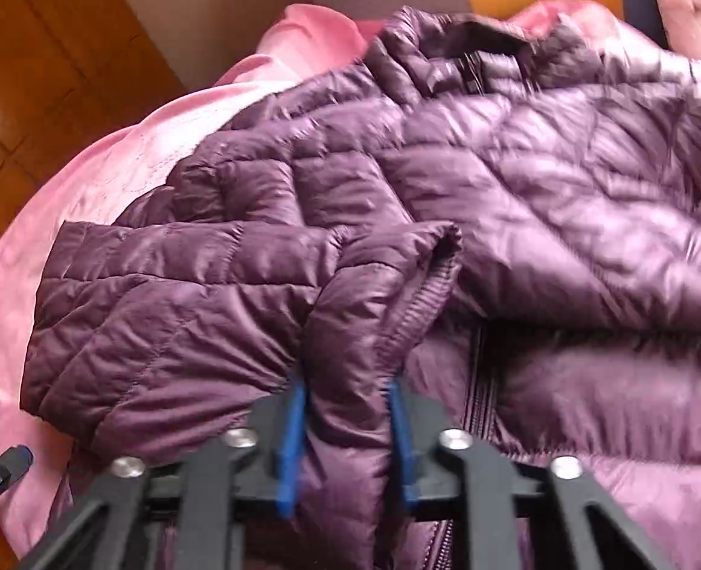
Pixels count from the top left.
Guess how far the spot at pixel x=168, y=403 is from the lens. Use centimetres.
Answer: 10.7
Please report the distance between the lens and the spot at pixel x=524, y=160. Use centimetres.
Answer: 15.2
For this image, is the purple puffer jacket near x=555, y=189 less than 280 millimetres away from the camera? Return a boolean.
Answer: true
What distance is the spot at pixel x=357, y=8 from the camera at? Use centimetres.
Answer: 67.9
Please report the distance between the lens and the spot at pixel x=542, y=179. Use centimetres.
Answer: 14.3
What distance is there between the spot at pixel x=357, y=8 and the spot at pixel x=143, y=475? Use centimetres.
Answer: 90.9
